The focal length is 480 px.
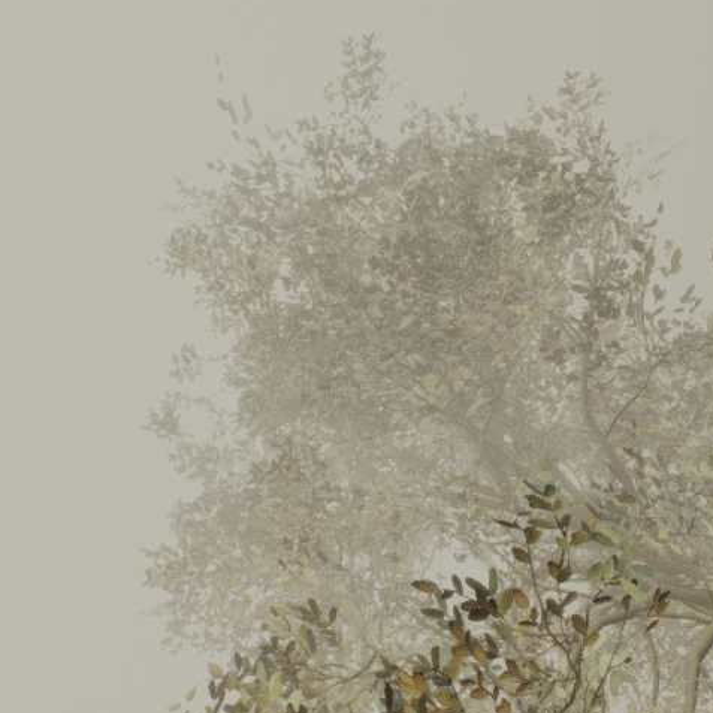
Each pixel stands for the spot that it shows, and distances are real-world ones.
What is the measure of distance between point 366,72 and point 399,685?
7.47m

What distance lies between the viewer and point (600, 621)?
4.66 meters

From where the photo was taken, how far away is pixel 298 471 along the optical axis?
19.5ft

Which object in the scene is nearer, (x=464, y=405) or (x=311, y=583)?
(x=311, y=583)

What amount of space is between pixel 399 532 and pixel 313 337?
2.87 meters

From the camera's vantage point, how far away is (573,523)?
7383mm

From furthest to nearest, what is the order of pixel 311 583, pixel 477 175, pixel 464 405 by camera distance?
1. pixel 464 405
2. pixel 477 175
3. pixel 311 583

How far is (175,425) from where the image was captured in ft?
26.8

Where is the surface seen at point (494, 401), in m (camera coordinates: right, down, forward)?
(2.05, 0.67, 7.16)

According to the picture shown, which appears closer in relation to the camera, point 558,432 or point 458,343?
point 458,343

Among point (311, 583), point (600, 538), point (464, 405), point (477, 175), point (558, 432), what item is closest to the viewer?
point (600, 538)

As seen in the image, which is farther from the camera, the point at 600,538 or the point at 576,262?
the point at 576,262

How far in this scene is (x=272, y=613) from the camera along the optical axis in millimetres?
3742

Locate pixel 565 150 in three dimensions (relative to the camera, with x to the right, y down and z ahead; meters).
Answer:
(2.61, -2.58, 6.06)

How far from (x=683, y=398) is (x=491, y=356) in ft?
13.3

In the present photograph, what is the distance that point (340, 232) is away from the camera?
566 cm

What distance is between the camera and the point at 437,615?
278cm

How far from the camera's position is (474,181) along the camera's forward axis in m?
6.03

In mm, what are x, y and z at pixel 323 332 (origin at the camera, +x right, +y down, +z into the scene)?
(-432, -315, 6280)

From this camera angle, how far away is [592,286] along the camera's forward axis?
6.50m

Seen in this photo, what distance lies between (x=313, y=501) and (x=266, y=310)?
2693 mm

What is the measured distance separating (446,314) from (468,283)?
3.42 ft

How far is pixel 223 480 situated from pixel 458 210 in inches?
240
